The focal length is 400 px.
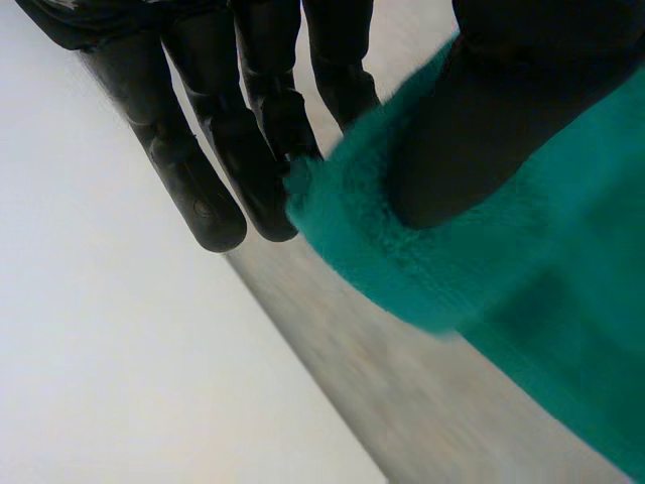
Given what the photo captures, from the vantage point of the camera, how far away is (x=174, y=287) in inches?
27.06

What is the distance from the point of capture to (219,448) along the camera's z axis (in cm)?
60.8

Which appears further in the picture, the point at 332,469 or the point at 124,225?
the point at 124,225

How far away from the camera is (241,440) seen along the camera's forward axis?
1.987 feet

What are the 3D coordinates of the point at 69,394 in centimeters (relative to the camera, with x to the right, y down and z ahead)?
(-41.1, 24.2, 63.4)

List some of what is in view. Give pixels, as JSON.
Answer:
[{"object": "towel", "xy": [564, 304]}]

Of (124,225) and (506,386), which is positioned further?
(124,225)

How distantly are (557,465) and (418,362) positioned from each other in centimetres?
20.9

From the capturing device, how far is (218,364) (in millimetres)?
639

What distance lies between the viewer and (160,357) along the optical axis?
25.78 inches

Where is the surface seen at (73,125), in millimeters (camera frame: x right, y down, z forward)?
(-514, -246, 805)

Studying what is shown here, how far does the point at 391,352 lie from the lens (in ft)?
1.910

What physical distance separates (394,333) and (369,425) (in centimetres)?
14.4

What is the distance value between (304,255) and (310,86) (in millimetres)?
275

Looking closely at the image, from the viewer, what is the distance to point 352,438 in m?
0.582

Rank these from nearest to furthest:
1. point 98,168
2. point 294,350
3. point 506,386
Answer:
point 506,386, point 294,350, point 98,168

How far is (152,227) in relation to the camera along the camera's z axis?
0.734 meters

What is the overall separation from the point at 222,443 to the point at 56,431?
262mm
